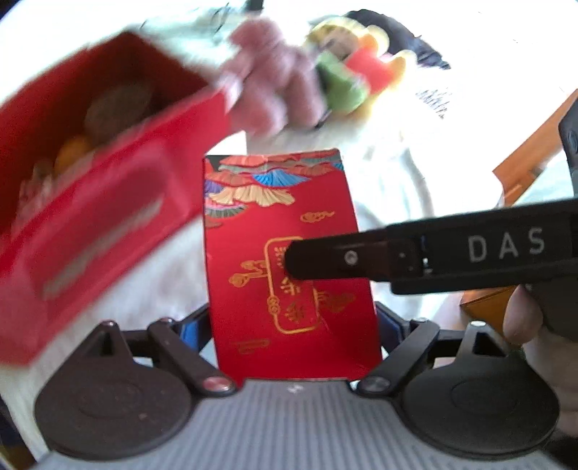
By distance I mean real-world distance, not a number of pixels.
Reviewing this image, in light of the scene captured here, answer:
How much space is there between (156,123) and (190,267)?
0.136 metres

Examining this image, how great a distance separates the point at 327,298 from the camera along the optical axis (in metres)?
0.110

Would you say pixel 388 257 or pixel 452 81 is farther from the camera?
pixel 452 81

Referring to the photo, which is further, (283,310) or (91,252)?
(91,252)

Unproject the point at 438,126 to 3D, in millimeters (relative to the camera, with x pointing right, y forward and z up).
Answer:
(255, 409, 205)

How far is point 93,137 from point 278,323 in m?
0.262

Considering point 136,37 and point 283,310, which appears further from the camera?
point 136,37

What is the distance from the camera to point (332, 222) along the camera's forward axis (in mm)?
113

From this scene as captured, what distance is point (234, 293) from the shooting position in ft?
0.356

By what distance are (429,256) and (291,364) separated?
0.244 feet

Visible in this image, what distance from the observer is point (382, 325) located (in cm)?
11.2

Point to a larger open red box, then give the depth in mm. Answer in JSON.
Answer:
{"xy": [90, 181], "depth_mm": 109}

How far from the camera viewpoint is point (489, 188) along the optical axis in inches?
14.88

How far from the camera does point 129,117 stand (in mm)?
264

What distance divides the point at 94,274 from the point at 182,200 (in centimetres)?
9.4

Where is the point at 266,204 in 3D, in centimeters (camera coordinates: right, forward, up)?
(-1.3, 11.3, 1.5)

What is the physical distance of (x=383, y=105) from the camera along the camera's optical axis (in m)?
0.337

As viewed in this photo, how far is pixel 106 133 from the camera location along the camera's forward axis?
0.675 feet
